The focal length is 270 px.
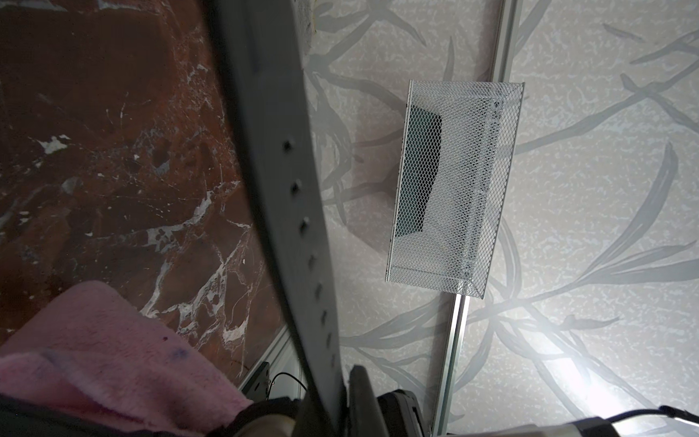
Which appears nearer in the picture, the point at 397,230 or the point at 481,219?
the point at 397,230

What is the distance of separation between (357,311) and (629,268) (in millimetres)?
565

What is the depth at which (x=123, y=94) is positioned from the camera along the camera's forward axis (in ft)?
0.624

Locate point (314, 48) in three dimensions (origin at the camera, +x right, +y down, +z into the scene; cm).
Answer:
(-7.8, -34.5, 59.7)

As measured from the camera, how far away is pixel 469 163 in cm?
55.2

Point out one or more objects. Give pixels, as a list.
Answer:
- cloth (102,341)

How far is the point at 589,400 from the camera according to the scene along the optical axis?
0.602 metres

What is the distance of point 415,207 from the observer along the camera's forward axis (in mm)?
512

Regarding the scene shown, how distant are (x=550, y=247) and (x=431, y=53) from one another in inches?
17.54

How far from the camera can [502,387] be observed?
632 millimetres

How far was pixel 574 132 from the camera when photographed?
0.539 metres

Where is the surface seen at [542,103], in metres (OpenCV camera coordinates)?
(0.373, -0.207, 0.541)

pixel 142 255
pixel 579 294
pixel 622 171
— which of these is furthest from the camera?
pixel 579 294

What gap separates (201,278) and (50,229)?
148mm

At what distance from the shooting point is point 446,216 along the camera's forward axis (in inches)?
22.68

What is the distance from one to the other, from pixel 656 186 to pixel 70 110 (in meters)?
0.832

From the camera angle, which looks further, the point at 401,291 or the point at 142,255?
the point at 401,291

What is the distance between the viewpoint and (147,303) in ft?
0.739
